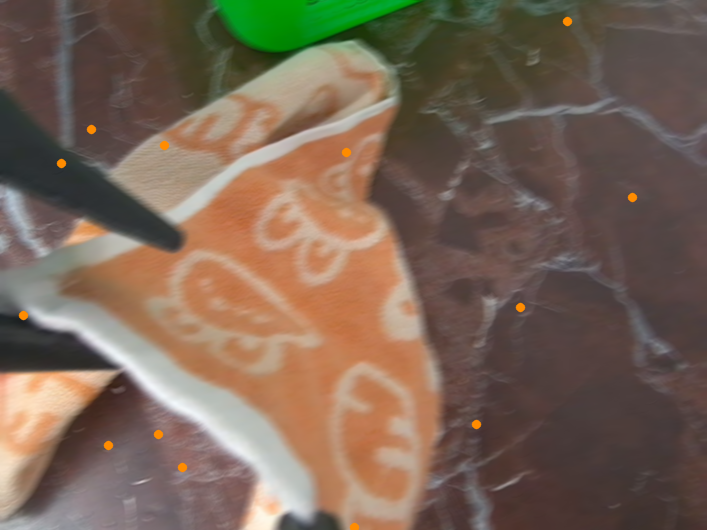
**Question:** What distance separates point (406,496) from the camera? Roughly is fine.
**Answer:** 14 cm

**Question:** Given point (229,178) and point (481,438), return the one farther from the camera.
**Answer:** Point (481,438)

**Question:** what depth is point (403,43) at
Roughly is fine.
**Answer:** 33 cm

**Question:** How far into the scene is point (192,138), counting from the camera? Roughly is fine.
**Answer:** 21 cm

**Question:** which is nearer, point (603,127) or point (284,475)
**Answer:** Point (284,475)

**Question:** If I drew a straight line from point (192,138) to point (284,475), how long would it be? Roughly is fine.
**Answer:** 15 cm

